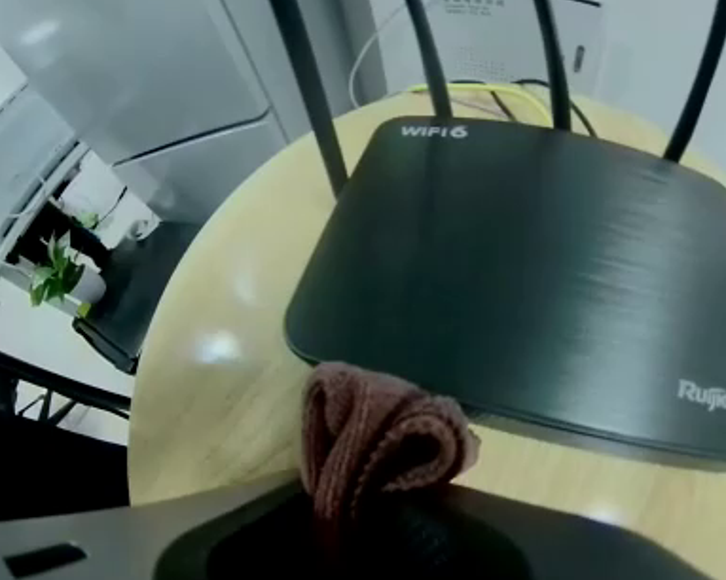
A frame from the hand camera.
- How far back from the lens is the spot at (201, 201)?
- Around 24.2 in.
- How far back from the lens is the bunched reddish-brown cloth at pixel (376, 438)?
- Around 3.1 in.
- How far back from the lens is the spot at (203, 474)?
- Around 4.8 in.
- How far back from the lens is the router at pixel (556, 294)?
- Around 3.9 in.
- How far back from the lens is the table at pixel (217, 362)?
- Around 6.2 in.
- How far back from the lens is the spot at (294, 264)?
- Around 7.3 in.
